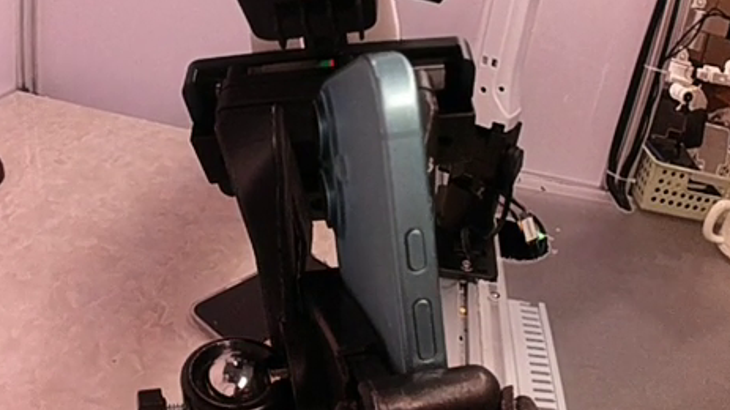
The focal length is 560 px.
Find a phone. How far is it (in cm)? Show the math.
Location: (379, 193)
Opposite edges: (363, 56), (396, 369)
Apparent size = √((396 - 363)² + (369 - 56)²) = 315 px
Physical size ≈ 5.1 cm
Depth = focal length × physical size / apparent size = 560 × 5.1 / 315 = 9.1 cm
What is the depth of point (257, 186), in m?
0.156
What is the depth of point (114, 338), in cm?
37.7
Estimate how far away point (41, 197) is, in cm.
51.8
